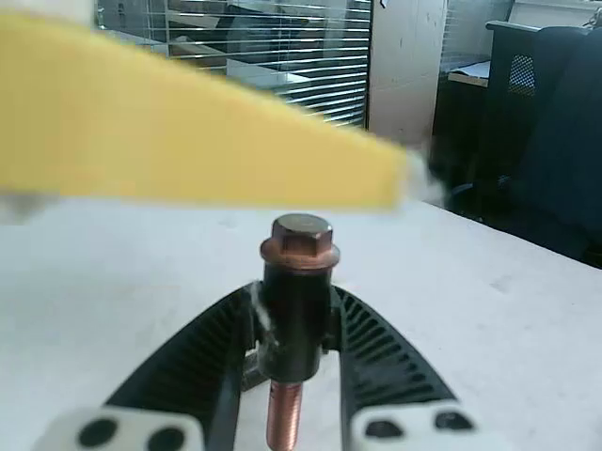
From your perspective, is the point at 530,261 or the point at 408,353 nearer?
the point at 408,353

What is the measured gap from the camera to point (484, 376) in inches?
10.69

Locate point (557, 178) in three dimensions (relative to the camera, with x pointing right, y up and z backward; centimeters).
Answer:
(33.1, 6.4, -56.8)

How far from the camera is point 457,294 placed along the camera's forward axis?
34.0cm

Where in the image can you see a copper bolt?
[301,241]

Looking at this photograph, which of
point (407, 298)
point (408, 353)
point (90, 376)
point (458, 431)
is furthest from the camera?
point (407, 298)

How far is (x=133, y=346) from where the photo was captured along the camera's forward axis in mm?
263

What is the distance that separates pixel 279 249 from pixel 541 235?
59.1 centimetres

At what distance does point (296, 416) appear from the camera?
0.137 m

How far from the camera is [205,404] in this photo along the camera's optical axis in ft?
0.274

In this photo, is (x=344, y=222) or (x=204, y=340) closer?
(x=204, y=340)

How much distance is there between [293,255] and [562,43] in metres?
0.609

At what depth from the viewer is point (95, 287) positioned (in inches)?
11.99

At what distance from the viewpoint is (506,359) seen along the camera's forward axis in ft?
0.940

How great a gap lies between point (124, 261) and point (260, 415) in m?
0.173

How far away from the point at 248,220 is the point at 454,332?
0.211 m

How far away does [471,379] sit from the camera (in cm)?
26.9

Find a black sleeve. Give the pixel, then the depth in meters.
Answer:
(296,310), 0.118 meters

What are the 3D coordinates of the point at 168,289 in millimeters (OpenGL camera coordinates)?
(-103, -47, -310)
